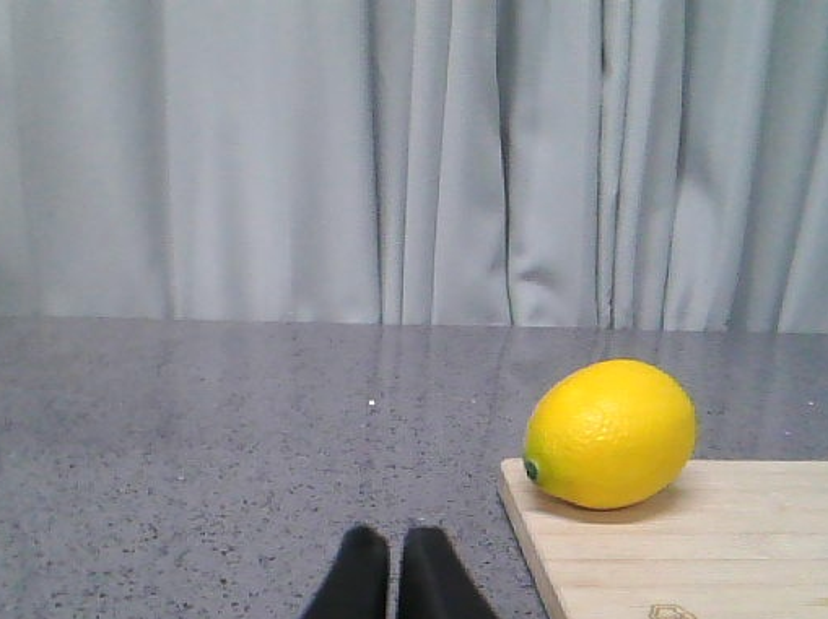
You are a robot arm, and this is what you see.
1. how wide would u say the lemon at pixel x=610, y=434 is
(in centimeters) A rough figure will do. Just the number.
8
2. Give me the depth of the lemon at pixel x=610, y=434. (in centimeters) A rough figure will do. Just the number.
35
